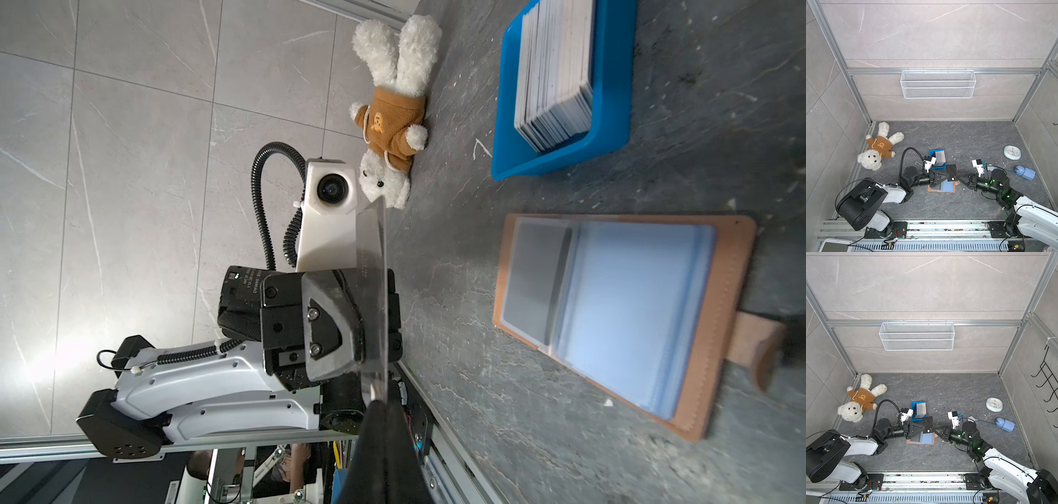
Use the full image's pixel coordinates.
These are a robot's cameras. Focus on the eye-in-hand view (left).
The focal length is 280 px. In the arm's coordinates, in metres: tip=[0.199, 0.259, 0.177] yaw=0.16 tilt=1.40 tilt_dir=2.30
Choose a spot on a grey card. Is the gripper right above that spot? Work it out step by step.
Grey card: pixel (534, 279)
Spot straight below the gripper: (696, 415)
Gap right in the picture ~ -0.065 m
Gap up in the picture ~ 0.095 m
Picture right, in the arm's axes = (cos(yaw), sin(yaw)) = (cos(0.16), sin(0.16)) = (0.987, 0.159)
Picture up, in the arm's axes = (-sin(yaw), cos(yaw)) = (-0.159, 0.987)
Move = gap right * picture right + gap up * picture up = -0.065 * (0.987, 0.159) + 0.095 * (-0.159, 0.987) = (-0.079, 0.083) m
Target = tip + move = (0.199, 0.259) + (-0.079, 0.083) = (0.120, 0.342) m
Length of the move = sqrt((-0.079)**2 + 0.083**2) = 0.115 m
Lined up (within 0.02 m)? 0.115 >= 0.02, so no
